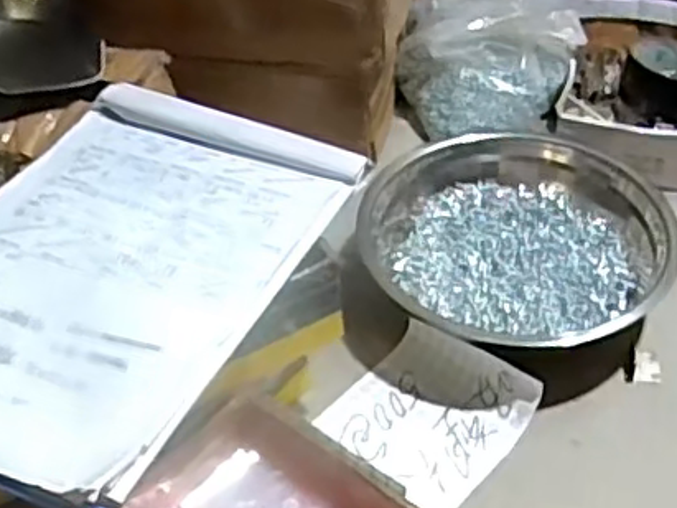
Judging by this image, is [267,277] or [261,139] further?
[261,139]

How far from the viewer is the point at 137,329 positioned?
54.9cm

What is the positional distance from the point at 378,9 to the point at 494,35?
18.4 cm

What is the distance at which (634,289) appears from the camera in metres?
0.740

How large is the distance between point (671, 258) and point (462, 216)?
0.620ft

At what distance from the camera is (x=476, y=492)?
641 mm

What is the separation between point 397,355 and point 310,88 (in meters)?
0.274

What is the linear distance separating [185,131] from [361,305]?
19.6 cm

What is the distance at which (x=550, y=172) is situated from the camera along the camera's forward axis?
0.762 metres

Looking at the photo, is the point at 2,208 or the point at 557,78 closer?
the point at 2,208

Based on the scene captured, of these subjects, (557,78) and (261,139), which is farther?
(557,78)

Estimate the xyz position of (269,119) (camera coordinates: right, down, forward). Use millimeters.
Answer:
(-64, -126, 880)

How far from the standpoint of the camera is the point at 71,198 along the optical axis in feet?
2.107

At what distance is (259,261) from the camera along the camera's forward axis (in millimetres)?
581

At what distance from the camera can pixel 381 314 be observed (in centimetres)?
75.4

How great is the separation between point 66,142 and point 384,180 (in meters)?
0.247

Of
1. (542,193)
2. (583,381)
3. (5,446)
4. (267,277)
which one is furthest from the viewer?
(542,193)

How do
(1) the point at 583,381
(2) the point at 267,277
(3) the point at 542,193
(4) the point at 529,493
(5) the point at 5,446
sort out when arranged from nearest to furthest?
(5) the point at 5,446
(2) the point at 267,277
(4) the point at 529,493
(1) the point at 583,381
(3) the point at 542,193

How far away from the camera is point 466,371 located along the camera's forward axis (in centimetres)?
70.0

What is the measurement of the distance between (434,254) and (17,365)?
360mm

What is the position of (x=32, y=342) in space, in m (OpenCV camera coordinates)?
(-0.174, 0.050, 0.549)

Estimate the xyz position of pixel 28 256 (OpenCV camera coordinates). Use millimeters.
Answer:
(-193, 1, 603)

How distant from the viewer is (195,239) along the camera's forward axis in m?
0.600
